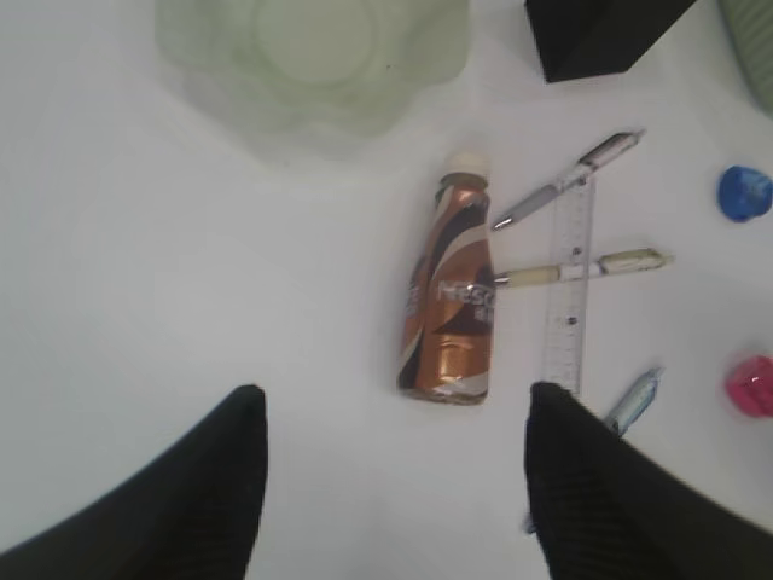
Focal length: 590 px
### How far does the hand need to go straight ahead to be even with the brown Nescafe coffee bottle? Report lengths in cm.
approximately 22.2 centimeters

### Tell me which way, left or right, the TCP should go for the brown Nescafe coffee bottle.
right

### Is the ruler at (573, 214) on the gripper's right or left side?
right

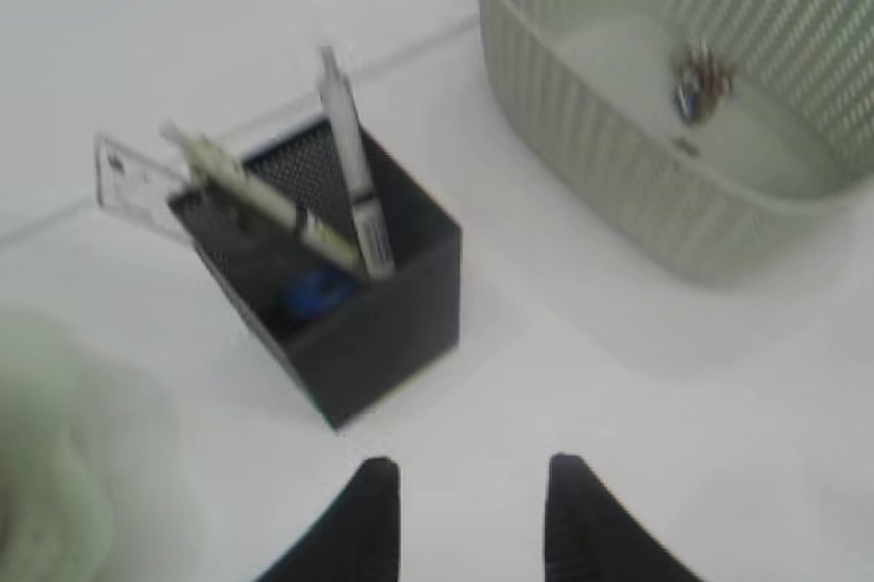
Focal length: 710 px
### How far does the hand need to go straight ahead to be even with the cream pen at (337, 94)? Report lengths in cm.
approximately 14.1 centimeters

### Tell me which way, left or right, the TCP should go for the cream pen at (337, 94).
left

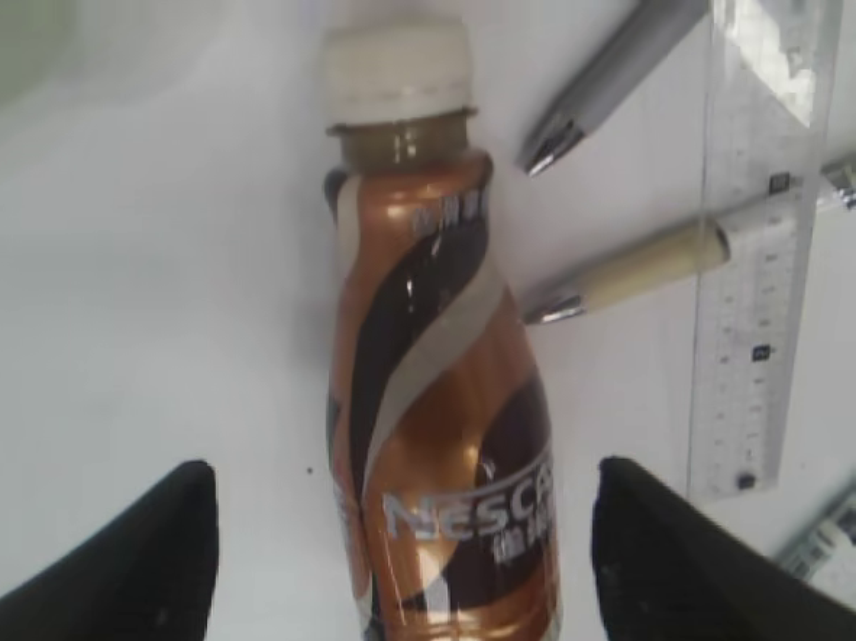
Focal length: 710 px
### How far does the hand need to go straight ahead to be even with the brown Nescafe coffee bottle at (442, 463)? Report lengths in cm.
approximately 3.5 centimeters

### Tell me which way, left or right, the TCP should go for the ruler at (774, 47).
right

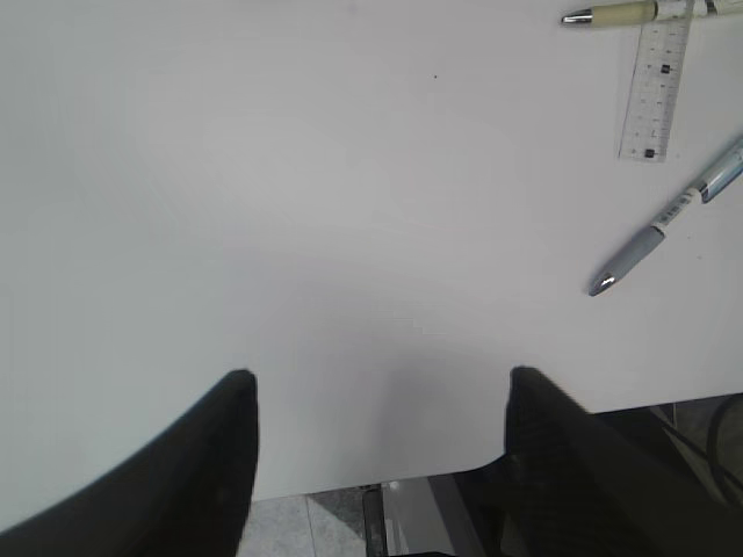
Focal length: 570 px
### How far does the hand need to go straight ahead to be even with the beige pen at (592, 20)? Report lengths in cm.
approximately 27.1 centimeters

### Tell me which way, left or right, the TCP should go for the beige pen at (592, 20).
right

